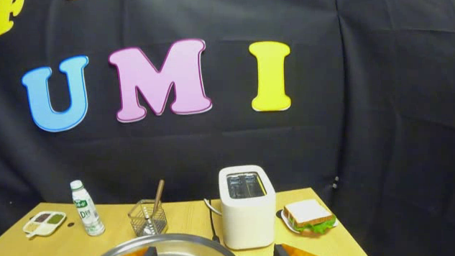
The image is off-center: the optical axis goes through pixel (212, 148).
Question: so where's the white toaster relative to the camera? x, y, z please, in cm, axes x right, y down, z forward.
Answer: 7.6, 14.5, 49.1

